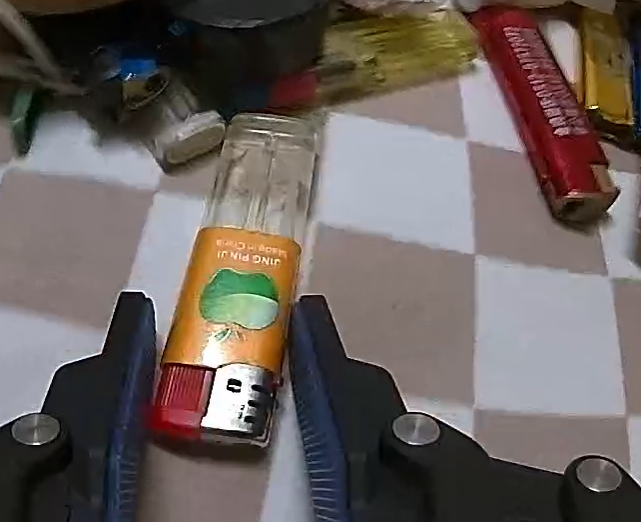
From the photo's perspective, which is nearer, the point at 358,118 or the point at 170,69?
the point at 170,69

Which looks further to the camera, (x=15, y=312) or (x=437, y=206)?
(x=437, y=206)

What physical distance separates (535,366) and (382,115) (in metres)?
0.080

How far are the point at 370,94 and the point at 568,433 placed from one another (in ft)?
0.346

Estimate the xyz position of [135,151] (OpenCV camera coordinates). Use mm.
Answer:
(-46, -27, 149)

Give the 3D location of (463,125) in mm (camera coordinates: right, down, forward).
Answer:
(42, -37, 172)

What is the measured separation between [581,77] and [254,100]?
0.114 metres

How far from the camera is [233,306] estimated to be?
0.392 feet

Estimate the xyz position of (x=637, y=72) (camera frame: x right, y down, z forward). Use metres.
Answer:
(0.115, -0.060, 0.191)

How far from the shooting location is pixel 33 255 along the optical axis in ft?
0.422

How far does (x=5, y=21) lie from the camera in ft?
0.416

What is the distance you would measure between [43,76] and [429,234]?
0.352 ft

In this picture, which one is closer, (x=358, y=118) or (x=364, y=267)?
(x=364, y=267)

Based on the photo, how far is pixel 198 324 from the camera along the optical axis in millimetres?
117

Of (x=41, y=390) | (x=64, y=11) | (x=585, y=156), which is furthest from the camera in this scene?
(x=585, y=156)

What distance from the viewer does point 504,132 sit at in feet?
0.566

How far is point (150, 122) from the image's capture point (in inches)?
6.04

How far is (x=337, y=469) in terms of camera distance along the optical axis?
3.30 inches

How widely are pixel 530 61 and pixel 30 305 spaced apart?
15.5cm

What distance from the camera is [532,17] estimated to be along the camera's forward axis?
0.669ft

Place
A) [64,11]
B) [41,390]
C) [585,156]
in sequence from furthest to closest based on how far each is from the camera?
[585,156] > [64,11] > [41,390]

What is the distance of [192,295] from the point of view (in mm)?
120

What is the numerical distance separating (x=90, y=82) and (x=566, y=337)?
134 millimetres
